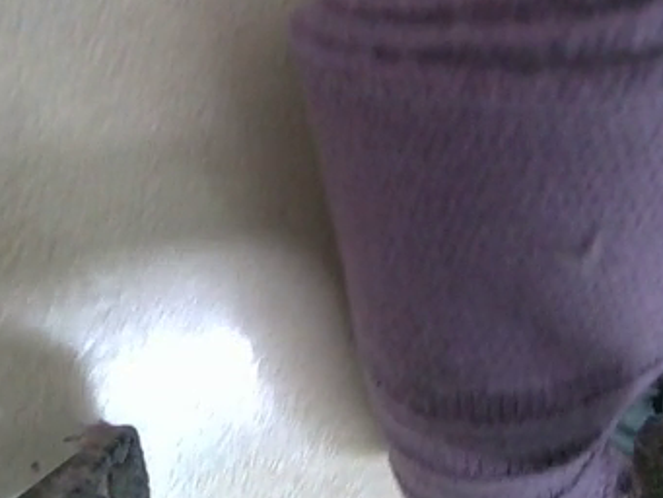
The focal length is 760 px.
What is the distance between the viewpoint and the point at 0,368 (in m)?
0.095

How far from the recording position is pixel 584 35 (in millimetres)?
68

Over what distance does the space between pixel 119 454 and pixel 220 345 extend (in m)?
0.027

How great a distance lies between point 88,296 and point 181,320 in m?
0.014

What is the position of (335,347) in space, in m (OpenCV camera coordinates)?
(0.001, 0.016, 0.126)

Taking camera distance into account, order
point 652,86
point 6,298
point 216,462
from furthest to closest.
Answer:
point 216,462, point 6,298, point 652,86

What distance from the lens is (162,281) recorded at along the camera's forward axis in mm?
104

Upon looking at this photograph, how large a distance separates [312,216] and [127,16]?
40 millimetres

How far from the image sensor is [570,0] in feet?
0.230

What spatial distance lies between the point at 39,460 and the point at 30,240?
3.0cm

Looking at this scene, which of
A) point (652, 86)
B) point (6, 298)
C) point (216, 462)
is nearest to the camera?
point (652, 86)

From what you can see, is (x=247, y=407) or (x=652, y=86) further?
(x=247, y=407)

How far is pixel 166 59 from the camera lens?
9.5 centimetres

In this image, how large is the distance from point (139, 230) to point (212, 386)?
2.8 cm

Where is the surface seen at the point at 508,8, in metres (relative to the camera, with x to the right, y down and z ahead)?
(0.017, -0.024, 0.072)

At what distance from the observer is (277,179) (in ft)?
0.360

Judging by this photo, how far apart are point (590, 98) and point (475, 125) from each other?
0.011 m

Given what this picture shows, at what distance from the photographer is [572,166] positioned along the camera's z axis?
7.2 centimetres

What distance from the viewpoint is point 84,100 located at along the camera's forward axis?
0.091 metres

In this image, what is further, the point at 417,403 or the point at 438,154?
the point at 417,403

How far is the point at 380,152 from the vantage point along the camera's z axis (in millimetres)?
81

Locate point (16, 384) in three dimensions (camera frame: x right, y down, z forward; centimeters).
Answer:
(-3.9, 1.7, 9.7)

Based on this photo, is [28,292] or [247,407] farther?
[247,407]
